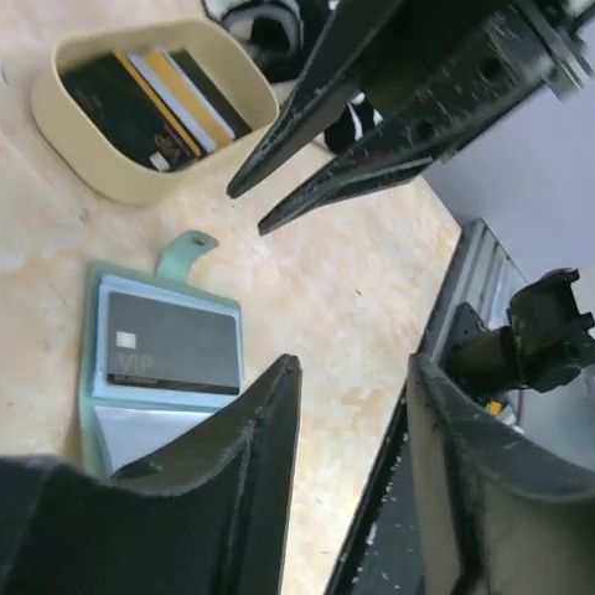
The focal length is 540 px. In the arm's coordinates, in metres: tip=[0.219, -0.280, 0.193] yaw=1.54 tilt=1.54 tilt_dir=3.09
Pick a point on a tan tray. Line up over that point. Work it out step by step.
Tan tray: pixel (133, 185)
Spot straight below the gripper: (98, 511)
Error right in the image ~ -0.044 m (measured in the arm's xy plane; from this camera angle, the point appears right of the landing spot)
Error up in the image ~ 0.172 m
Image right, in the arm's axes = (cos(yaw), sin(yaw)) = (cos(1.54), sin(1.54)) = (0.031, 1.000)
Image up, in the arm's axes = (-sin(yaw), cos(yaw)) = (-1.000, 0.031)
Move = error right * image right + error up * image up = -0.044 * (0.031, 1.000) + 0.172 * (-1.000, 0.031) = (-0.173, -0.039) m
Goal = tip + move = (0.219, -0.280) + (-0.173, -0.039) = (0.046, -0.319) m
Length of the move = sqrt((-0.173)**2 + (-0.039)**2) = 0.177 m
Lined up already (within 0.02 m)? 0.177 >= 0.02, so no
